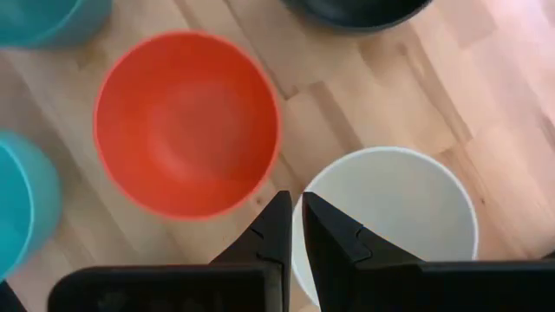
Q: Imagine someone sliding the white bowl @ (x=395, y=217) over to the red-pink bowl @ (x=186, y=122). Right or left, in the image?
A: left
Q: To place the white bowl @ (x=395, y=217) at the red-pink bowl @ (x=186, y=122), would a person move it down or up in the picture?
A: up
Q: If the gripper travels 3 inches the way it's pointing, do its fingertips pass the point level with the white bowl @ (x=395, y=217)?
A: Nope
